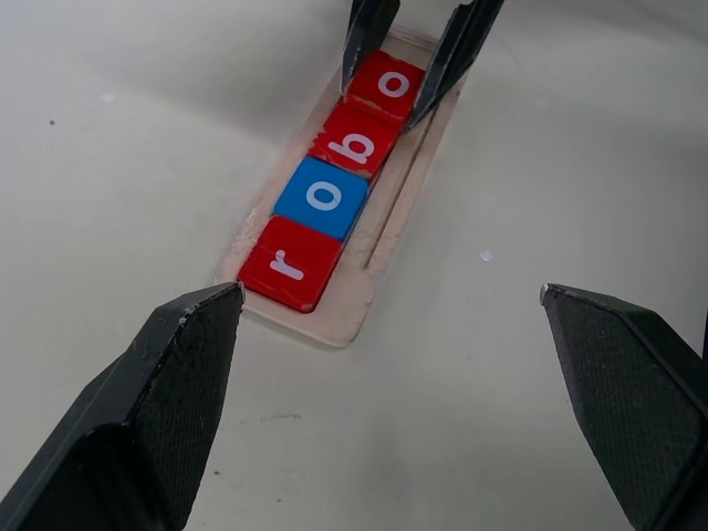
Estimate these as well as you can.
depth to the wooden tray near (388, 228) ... 7 inches
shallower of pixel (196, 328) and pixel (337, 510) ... pixel (196, 328)
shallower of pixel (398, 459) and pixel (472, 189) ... pixel (398, 459)
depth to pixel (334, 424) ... 6 inches
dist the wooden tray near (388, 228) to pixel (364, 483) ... 4 inches
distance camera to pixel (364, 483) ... 6 inches
